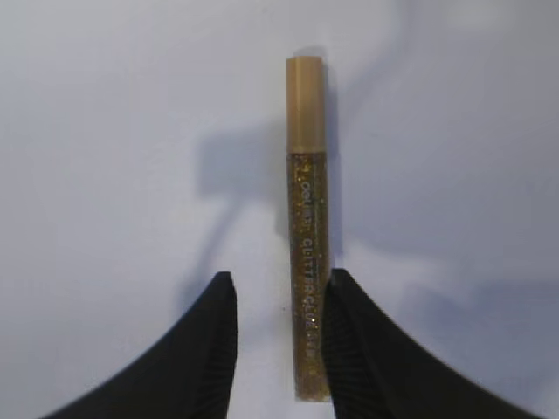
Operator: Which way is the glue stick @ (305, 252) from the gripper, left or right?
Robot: Right.
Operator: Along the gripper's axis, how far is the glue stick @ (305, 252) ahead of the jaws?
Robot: 33 millimeters.
